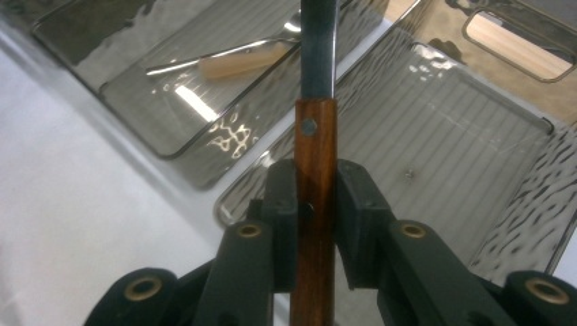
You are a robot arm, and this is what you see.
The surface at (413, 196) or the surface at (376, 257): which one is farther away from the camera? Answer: the surface at (413, 196)
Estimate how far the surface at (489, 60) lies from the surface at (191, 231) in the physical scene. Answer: 29.7 centimetres
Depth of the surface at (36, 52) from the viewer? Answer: 29.2 centimetres
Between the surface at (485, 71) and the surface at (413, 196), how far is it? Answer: 14.4 centimetres
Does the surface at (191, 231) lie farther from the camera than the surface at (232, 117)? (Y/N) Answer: Y
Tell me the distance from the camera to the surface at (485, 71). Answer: 27.4 centimetres
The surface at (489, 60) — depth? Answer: 26.4 centimetres
